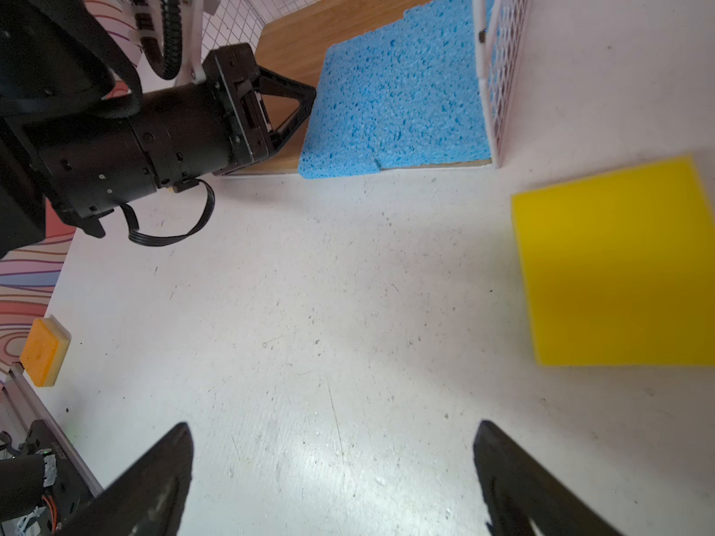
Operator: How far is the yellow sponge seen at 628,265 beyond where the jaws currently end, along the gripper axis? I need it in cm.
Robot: 5.7 cm
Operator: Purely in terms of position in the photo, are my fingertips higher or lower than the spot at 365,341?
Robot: lower
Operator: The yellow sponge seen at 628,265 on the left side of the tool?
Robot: no
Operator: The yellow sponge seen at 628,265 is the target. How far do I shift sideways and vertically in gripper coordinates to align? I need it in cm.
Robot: right: 13.5 cm / up: 2.8 cm
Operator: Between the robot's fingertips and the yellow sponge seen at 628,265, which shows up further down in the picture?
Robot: the robot's fingertips
